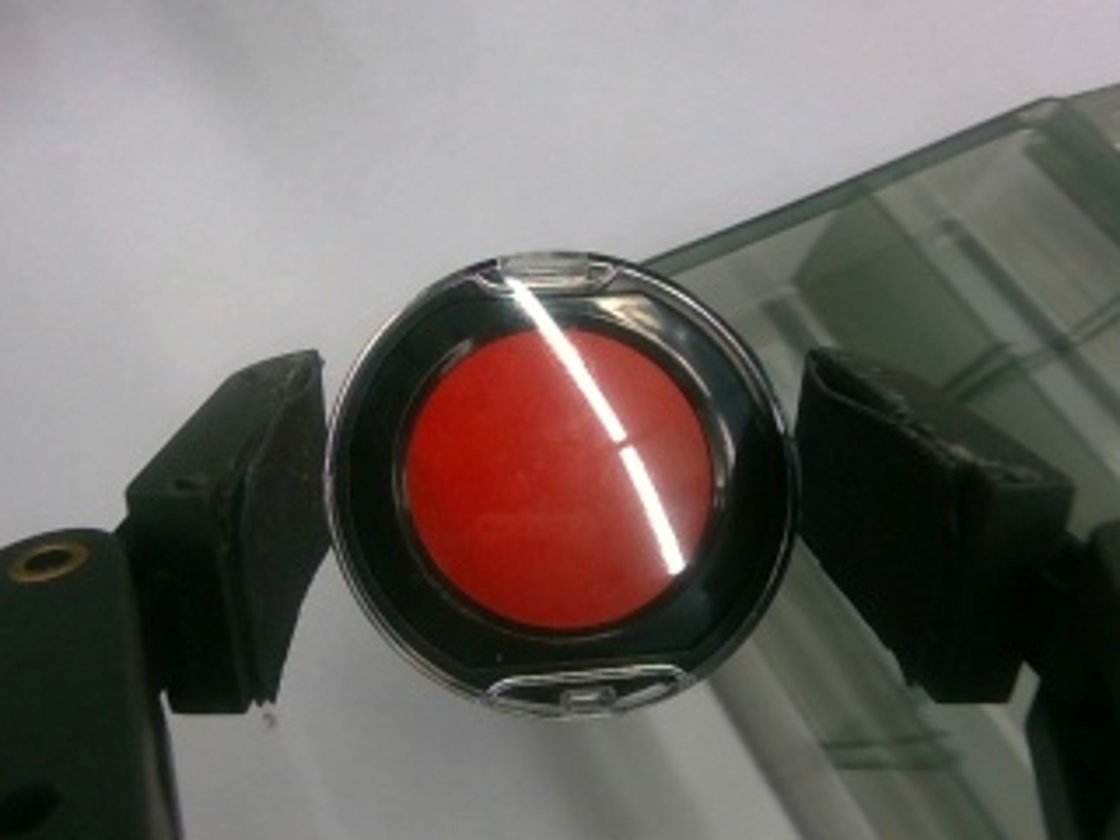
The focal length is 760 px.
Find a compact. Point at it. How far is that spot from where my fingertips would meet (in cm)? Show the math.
Where the fingertips would meet: pixel (566, 464), depth ≈ 11.2 cm
Compact: pixel (561, 463), depth ≈ 8.8 cm
Forward = object depth - fingertip depth = 8.8 - 11.2 = -2.4 cm
Right of the fingertips ≈ -0.2 cm
Down from the fingertips ≈ -0.1 cm
Straight-line distance = √(forward² + right² + down²) = √((-2.4)² + (-0.2)² + (-0.1)²) = 2.4 cm
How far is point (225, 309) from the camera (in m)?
0.189
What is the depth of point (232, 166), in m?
0.208
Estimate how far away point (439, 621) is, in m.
0.085
